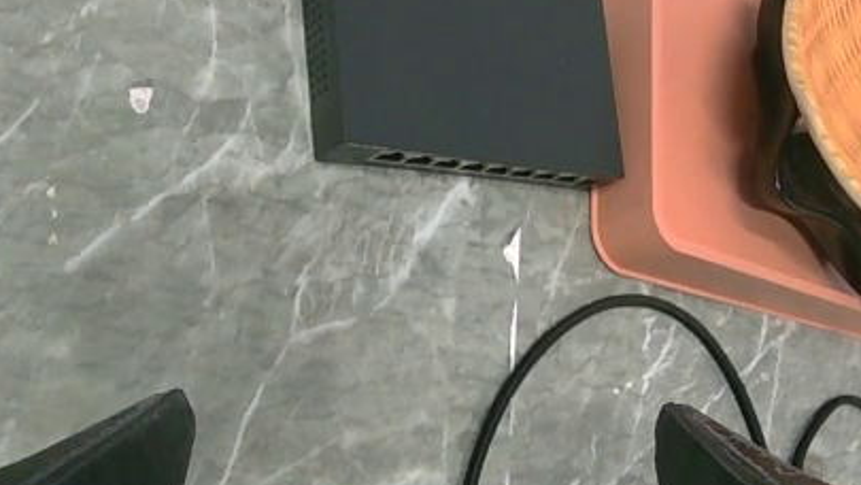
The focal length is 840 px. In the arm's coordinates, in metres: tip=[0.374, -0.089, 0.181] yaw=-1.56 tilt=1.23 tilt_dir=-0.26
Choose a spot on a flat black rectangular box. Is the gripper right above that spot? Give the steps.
Flat black rectangular box: pixel (466, 47)
Going straight down, the gripper lands at: (135, 467)
Gap right in the image ≈ 0.111 m
Gap up in the image ≈ 0.185 m
Image right, in the arm's axes = (cos(yaw), sin(yaw)) = (cos(-1.56), sin(-1.56)) = (0.011, -1.000)
Image up, in the arm's axes = (-sin(yaw), cos(yaw)) = (1.000, 0.011)
Move = gap right × image right + gap up × image up = 0.111 × (0.011, -1.000) + 0.185 × (1.000, 0.011) = (0.186, -0.109) m
Goal = tip + move = (0.374, -0.089) + (0.186, -0.109) = (0.560, -0.198) m
Distance to move = √(0.186² + (-0.109)²) = 0.216 m
Lined up (within 0.02 m)? 0.216 ≥ 0.02, so no
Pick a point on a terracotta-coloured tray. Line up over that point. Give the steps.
Terracotta-coloured tray: pixel (679, 101)
Going straight down, the gripper lands at: (135, 467)
Gap right in the image ≈ 0.267 m
Gap up in the image ≈ 0.217 m
Image right, in the arm's axes = (cos(yaw), sin(yaw)) = (cos(-1.56), sin(-1.56)) = (0.011, -1.000)
Image up, in the arm's axes = (-sin(yaw), cos(yaw)) = (1.000, 0.011)
Move = gap right × image right + gap up × image up = 0.267 × (0.011, -1.000) + 0.217 × (1.000, 0.011) = (0.220, -0.265) m
Goal = tip + move = (0.374, -0.089) + (0.220, -0.265) = (0.594, -0.354) m
Distance to move = √(0.220² + (-0.265)²) = 0.344 m
Lined up before moving (within 0.02 m)? 0.344 ≥ 0.02, so no
